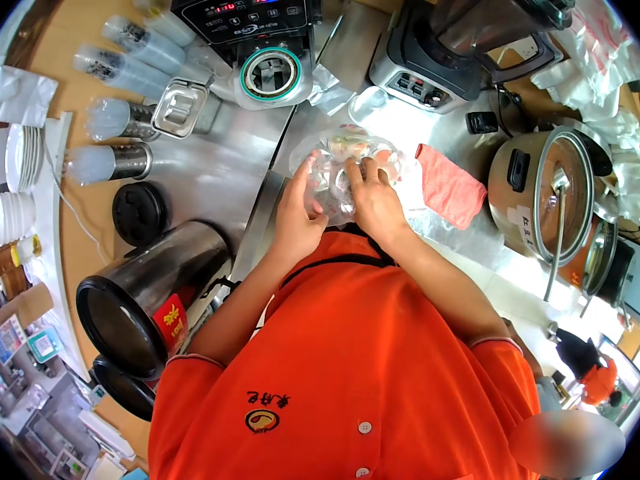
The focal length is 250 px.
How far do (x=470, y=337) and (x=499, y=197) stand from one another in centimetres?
43.4

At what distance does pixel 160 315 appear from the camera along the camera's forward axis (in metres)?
0.323

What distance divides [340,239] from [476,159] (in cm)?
50.7

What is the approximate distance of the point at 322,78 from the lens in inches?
21.05

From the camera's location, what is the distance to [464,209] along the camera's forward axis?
64.3 centimetres

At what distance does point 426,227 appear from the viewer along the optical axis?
67.6cm

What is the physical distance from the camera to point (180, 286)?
0.437 m

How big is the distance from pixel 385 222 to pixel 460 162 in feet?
1.402

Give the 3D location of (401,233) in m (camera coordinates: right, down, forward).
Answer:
(0.134, -0.010, 0.387)

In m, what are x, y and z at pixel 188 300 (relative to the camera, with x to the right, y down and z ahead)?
(-0.277, 0.129, 0.458)

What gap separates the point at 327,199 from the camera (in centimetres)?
50.6

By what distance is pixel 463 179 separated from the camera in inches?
24.29

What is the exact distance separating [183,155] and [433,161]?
81.3cm

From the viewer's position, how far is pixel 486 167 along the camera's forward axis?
60.8cm

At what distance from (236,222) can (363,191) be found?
407 mm

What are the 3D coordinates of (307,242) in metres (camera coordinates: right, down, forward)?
(-0.019, 0.004, 0.366)

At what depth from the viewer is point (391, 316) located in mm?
323
